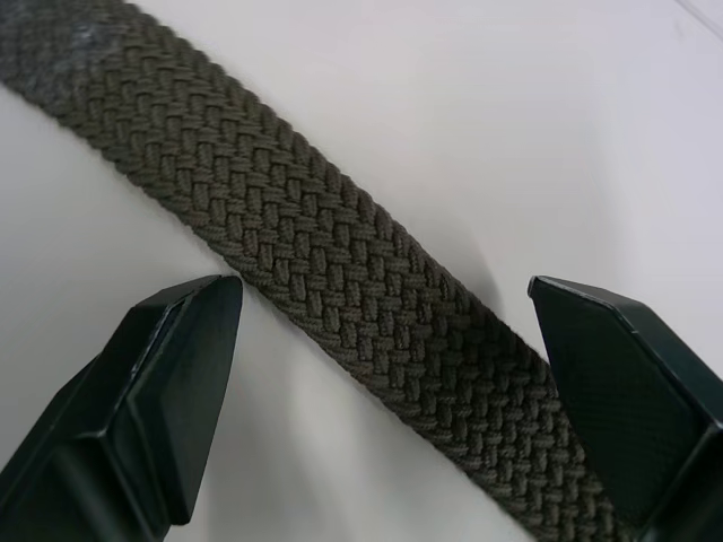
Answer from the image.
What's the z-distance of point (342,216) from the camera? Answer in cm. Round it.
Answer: The camera is 10 cm from point (342,216).
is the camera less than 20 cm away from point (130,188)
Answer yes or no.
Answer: Yes.
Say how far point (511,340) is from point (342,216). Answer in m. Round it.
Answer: They're about 0.05 m apart.
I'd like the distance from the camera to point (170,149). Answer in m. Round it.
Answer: 0.09 m.
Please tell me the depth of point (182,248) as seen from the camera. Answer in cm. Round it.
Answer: Roughly 10 cm from the viewpoint.
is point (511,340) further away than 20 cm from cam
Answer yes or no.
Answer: No.
